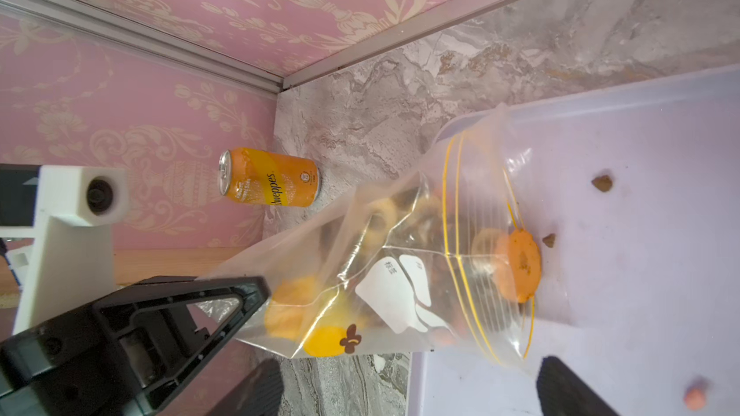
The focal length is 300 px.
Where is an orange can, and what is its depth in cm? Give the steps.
Position in the image: (271, 179)
Opposite edges: (265, 204), (272, 153)
Size in pixels = √((272 − 265)² + (204 − 153)²) = 51 px
Real size ≈ 6.1 cm
Distance = focal length × real size ÷ size in pixels = 300 × 6.1 ÷ 51 = 35.9 cm
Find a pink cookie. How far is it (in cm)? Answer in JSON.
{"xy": [696, 397], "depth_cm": 13.9}
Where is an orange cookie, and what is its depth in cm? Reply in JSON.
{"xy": [522, 265], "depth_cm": 17.6}
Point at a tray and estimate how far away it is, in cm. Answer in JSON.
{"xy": [669, 130], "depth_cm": 15.3}
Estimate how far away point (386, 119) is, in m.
0.327
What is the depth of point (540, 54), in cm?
20.9
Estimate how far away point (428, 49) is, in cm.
28.7
